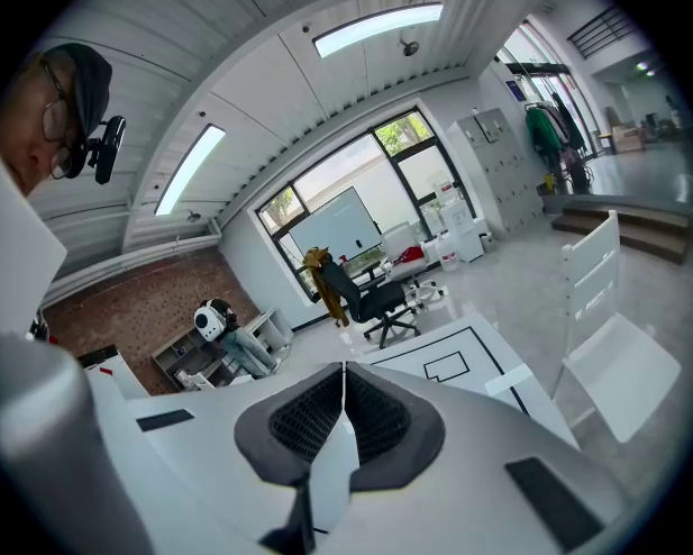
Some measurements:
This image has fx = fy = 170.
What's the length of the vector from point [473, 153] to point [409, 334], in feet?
about 8.1 ft
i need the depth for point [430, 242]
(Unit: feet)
about 8.1 ft
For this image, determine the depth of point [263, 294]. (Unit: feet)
about 10.8 ft
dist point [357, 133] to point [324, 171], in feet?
about 2.8 ft
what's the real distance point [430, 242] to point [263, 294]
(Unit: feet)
about 10.8 ft
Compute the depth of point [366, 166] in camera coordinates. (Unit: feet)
about 8.5 ft
